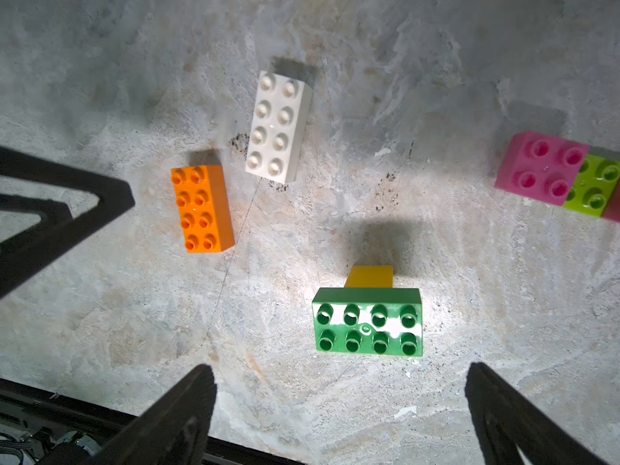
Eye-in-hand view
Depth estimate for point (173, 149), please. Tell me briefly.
By my estimate, point (173, 149) is 0.224m from the camera.
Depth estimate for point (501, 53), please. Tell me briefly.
By my estimate, point (501, 53) is 0.148m from the camera.
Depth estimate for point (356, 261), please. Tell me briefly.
By my estimate, point (356, 261) is 0.202m from the camera.
